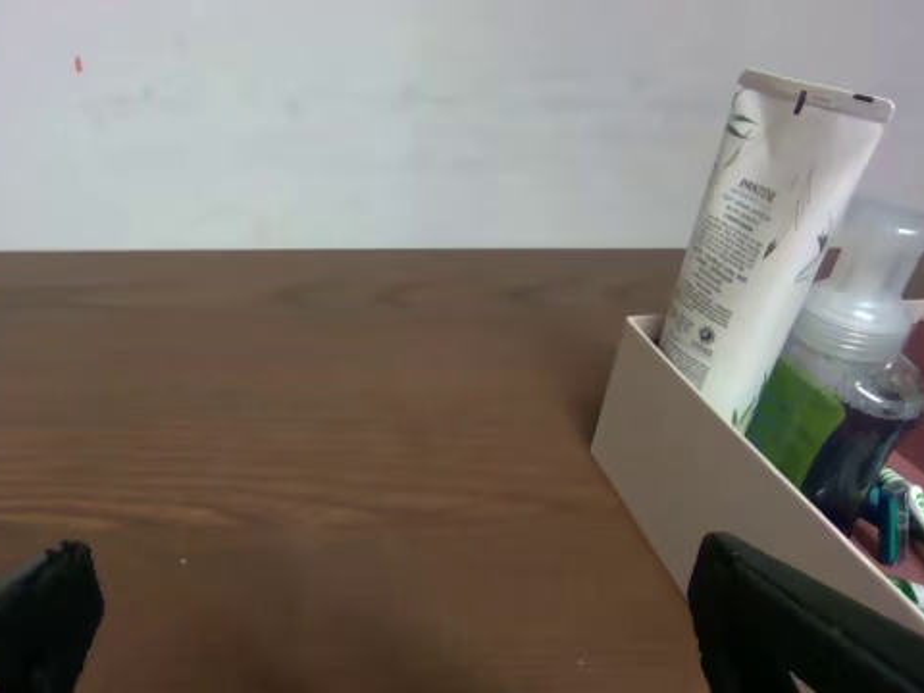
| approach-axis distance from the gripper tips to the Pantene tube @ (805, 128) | 7.0 inches |
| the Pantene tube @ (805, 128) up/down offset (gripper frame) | up: 1.7 inches |
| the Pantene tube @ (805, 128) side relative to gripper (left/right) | right |
